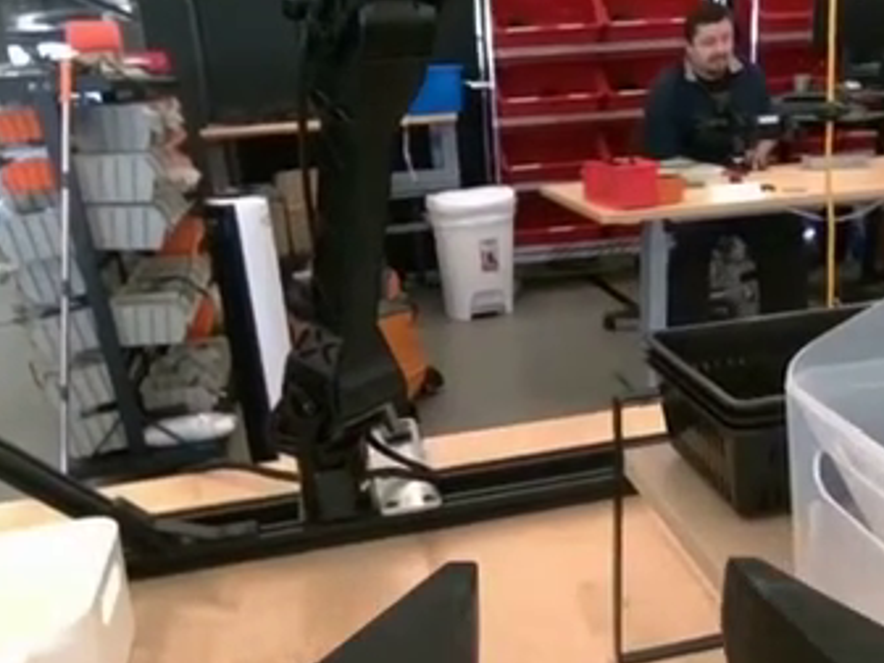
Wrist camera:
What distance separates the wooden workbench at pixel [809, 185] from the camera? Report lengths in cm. Estimated at 255.1 cm.
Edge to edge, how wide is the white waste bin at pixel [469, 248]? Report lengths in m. I'd say 0.351 m.
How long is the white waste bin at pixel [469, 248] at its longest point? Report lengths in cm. Around 54.8 cm, longest side.
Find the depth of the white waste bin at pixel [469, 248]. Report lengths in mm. Around 3750 mm.
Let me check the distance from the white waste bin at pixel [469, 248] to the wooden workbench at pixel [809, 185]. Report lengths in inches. Best guess: 63.8 in.
